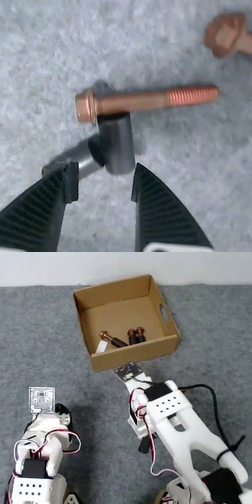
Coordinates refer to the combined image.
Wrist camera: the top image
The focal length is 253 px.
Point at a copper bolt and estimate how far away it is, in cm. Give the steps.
Pixel: (145, 102)
Edges: (76, 106), (215, 100)
Span in the image = sqrt((215 - 76)^2 + (106 - 100)^2) = 139 px
Physical span ≈ 7.3 cm
Depth = focal length * physical span / span in the image = 253 * 7.3 / 139 = 13.3 cm
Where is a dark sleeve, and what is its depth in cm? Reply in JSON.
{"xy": [116, 143], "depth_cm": 13.6}
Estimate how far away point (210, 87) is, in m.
0.13
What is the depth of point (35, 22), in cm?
12.5
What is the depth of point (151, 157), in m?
0.16
